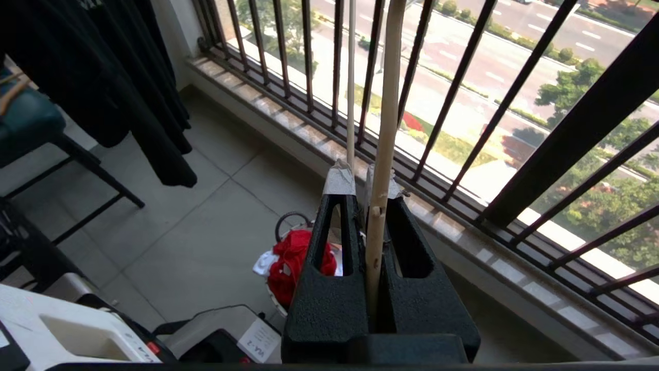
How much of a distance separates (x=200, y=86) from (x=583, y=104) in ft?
5.47

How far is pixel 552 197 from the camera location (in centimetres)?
92.9

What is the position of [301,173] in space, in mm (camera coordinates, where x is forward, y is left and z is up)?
(1615, 147, 54)

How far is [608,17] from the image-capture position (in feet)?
1.87

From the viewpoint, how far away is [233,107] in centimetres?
165.4

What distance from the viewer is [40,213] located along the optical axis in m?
1.51

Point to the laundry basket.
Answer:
(289, 222)

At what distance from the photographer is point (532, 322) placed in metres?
1.17

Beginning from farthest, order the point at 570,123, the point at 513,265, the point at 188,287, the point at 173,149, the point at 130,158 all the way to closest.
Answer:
1. the point at 130,158
2. the point at 188,287
3. the point at 513,265
4. the point at 173,149
5. the point at 570,123

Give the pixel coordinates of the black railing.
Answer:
[454, 88]

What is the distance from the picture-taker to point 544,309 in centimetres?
104.8

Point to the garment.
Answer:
[296, 263]

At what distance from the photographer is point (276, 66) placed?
1.40m

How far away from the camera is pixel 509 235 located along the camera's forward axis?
1094 mm

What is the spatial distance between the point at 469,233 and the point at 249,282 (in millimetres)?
861

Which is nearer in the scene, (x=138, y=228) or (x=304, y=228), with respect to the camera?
(x=304, y=228)

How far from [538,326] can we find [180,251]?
1.41 metres

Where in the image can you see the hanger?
[379,154]

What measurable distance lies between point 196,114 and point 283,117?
0.66m

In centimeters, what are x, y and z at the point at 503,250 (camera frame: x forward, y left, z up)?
(111.7, -57.3, -21.8)

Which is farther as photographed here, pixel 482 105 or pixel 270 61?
pixel 270 61

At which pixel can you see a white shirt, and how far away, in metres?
[263,264], 1.028 metres
